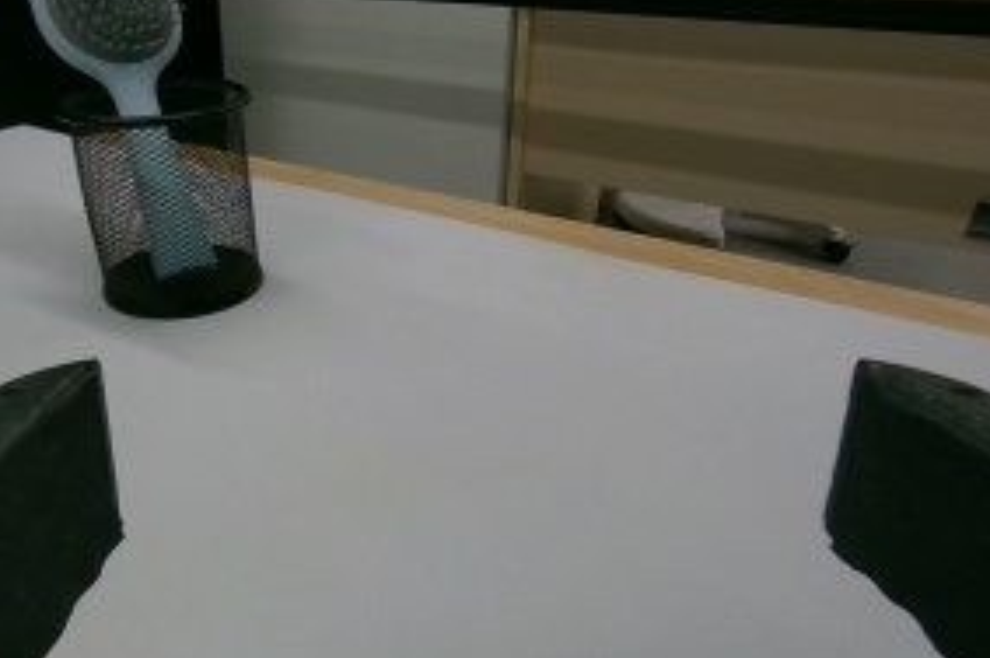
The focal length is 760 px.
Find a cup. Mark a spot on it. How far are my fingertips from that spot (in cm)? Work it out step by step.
Where the fingertips would meet: at (460, 383), depth: about 11.2 cm
Cup: at (162, 166), depth: about 33.7 cm
Ahead = object depth - fingertip depth = 33.7 - 11.2 = 22.5 cm
Right of the fingertips: about -11.4 cm
Down from the fingertips: about -8.3 cm
Distance = sqrt(ahead^2 + right^2 + down^2) = sqrt(22.5^2 + (-11.4)^2 + (-8.3)^2) = 26.6 cm
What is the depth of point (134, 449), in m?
0.280
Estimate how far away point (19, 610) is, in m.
0.071
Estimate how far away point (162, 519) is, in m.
0.247
